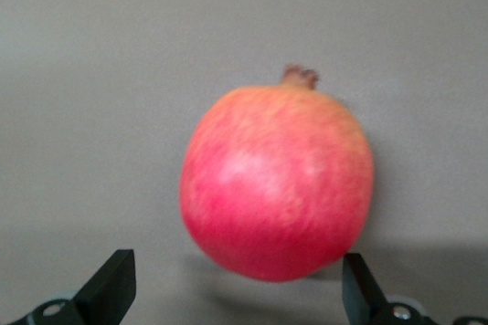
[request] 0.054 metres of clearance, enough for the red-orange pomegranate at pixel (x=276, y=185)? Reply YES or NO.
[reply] NO
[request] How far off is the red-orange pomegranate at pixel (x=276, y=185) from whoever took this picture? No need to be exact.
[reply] about 0.12 metres
